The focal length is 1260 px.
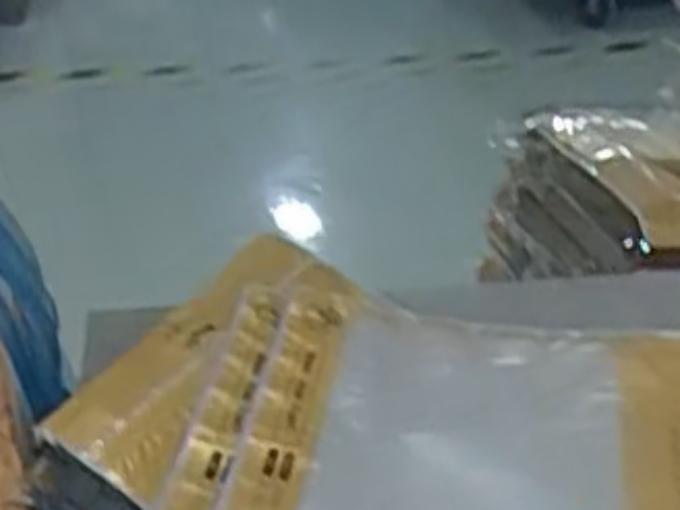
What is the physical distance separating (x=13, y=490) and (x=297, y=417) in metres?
0.16

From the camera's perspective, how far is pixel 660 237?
1.10 meters

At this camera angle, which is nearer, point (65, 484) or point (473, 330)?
point (65, 484)

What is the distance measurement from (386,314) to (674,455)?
19.6cm

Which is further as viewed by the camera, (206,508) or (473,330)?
(473,330)

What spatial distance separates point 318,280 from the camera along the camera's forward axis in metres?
0.80

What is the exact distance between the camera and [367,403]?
72.6 centimetres

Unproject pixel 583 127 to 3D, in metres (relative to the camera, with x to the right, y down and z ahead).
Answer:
(0.236, -0.123, 1.218)

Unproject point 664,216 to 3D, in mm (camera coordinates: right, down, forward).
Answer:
(291, -34, 1120)

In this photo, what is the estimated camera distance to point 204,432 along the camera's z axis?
26.87 inches

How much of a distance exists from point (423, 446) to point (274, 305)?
0.476ft

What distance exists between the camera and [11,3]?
2.78 m

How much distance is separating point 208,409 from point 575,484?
0.684 feet

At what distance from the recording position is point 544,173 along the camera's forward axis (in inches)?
49.62

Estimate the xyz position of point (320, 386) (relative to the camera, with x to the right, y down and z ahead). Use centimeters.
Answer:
(-1.1, 7.6, 72.5)

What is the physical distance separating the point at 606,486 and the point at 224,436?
215 millimetres

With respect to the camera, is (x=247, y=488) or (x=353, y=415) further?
(x=353, y=415)

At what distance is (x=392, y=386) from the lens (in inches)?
28.74

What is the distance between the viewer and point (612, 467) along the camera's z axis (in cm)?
69.2

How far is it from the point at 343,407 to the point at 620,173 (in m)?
0.60

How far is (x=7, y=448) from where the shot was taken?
2.143 feet
